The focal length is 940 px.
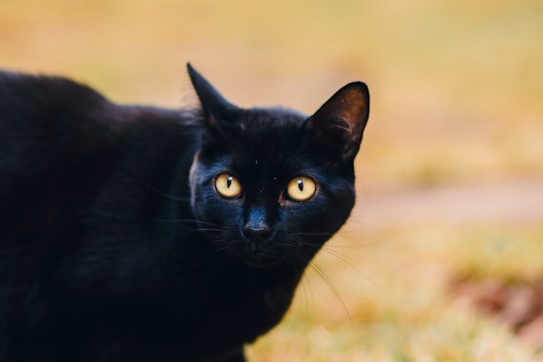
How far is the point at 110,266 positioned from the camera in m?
2.05

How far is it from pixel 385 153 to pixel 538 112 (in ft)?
3.81

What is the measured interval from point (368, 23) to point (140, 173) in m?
7.02

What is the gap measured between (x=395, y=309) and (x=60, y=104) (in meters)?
1.68

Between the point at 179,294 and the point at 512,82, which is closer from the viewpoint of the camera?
the point at 179,294

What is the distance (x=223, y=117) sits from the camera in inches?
79.8

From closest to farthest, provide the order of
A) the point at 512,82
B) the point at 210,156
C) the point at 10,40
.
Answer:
the point at 210,156
the point at 512,82
the point at 10,40

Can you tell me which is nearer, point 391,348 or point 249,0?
point 391,348

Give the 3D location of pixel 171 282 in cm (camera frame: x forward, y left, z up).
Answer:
(205, 22, -22)

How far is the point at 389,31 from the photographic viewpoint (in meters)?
8.58

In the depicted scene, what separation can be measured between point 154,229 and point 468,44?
601cm

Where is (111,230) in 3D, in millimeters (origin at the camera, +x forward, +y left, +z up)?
(2094, 357, -111)

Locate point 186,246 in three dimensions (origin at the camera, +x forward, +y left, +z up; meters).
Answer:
(2.07, 0.19, -0.14)

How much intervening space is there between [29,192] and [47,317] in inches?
11.5

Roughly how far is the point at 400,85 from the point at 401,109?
56cm

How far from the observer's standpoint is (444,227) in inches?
169

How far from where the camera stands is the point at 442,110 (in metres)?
6.46

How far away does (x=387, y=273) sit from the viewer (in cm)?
390

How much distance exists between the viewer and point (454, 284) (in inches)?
153

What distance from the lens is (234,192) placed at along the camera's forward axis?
6.60ft

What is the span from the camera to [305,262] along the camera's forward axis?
2.12 m

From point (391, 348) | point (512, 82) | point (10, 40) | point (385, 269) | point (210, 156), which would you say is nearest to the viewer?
point (210, 156)

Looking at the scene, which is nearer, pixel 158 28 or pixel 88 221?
pixel 88 221
